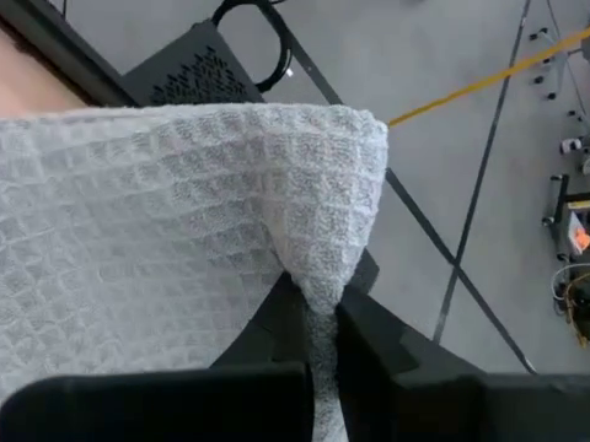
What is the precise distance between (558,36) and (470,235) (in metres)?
2.523

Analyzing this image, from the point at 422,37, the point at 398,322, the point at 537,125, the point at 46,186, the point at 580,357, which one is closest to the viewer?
the point at 398,322

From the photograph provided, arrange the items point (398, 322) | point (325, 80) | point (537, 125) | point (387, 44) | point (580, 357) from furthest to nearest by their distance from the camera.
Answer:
point (580, 357) → point (537, 125) → point (387, 44) → point (325, 80) → point (398, 322)

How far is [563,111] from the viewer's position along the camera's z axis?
150.90 inches

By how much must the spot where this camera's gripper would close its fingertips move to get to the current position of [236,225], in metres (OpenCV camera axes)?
(-0.025, -0.018, 0.008)

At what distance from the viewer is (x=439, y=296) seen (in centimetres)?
210.2

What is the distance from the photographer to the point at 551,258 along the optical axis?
10.967 feet

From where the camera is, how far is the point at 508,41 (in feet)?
9.878

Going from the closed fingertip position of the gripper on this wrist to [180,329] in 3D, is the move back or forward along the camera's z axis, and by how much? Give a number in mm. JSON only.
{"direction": "forward", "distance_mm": 26}

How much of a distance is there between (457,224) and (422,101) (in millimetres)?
723

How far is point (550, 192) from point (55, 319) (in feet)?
13.087

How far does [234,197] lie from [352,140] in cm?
3.9

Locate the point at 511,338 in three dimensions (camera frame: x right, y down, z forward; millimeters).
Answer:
(1465, 795, 2700)

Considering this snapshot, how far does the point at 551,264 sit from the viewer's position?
333.5cm

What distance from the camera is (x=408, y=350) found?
0.065 m

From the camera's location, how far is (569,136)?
3.888m

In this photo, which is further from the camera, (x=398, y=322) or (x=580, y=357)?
(x=580, y=357)

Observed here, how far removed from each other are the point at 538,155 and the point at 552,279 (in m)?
1.036

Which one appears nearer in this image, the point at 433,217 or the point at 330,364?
the point at 330,364

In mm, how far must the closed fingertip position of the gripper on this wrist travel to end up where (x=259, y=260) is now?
22

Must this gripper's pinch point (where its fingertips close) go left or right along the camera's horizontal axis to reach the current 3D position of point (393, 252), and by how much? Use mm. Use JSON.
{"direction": "right", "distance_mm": 452}

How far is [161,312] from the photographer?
13.6 cm

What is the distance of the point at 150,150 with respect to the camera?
0.373 feet

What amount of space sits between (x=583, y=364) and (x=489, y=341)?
6.759 ft

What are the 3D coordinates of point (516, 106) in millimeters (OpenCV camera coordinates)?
(1688, -876, 3052)

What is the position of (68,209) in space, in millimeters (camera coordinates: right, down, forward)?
(-76, -4, 129)

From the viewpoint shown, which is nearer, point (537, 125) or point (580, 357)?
point (537, 125)
